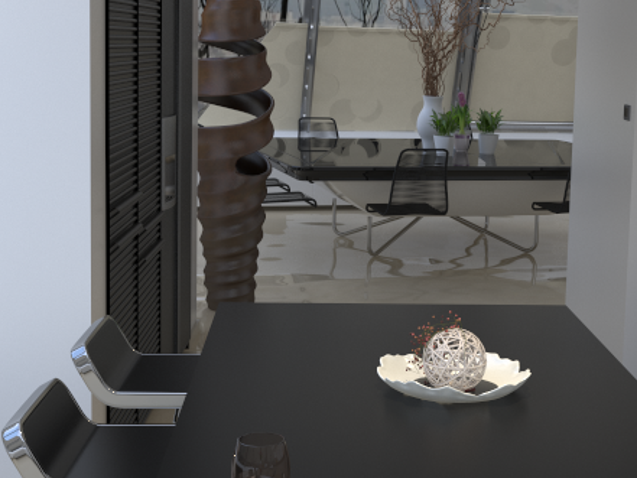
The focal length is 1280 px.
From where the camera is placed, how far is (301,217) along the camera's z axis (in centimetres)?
1172

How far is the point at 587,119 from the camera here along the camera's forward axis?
669cm

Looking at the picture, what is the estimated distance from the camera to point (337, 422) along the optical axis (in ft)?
8.42

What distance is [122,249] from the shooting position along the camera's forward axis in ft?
15.5

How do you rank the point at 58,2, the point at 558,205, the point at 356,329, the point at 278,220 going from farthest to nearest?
the point at 278,220
the point at 558,205
the point at 58,2
the point at 356,329

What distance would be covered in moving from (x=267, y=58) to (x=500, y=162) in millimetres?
3574

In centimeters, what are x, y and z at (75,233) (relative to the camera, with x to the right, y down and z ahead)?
(-75, -2, 415)

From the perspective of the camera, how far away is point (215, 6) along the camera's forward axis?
738cm

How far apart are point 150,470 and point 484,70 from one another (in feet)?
34.3

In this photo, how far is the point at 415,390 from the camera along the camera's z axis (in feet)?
8.82

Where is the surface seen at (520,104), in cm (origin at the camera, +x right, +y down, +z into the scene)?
(206, -137, 1292)

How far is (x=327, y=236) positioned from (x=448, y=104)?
2776 millimetres

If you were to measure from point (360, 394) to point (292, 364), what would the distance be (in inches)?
11.7

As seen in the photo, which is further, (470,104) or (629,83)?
(470,104)

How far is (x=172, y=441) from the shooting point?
245cm

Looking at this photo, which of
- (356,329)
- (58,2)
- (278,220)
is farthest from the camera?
(278,220)

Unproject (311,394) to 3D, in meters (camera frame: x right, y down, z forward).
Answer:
(-0.01, 0.33, 2.76)

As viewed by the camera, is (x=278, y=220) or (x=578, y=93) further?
(x=278, y=220)

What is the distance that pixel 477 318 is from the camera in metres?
3.53

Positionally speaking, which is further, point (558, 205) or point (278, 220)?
point (278, 220)

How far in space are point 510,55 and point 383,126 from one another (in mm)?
1459

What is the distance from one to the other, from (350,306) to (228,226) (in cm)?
392

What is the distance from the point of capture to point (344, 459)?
2339 mm
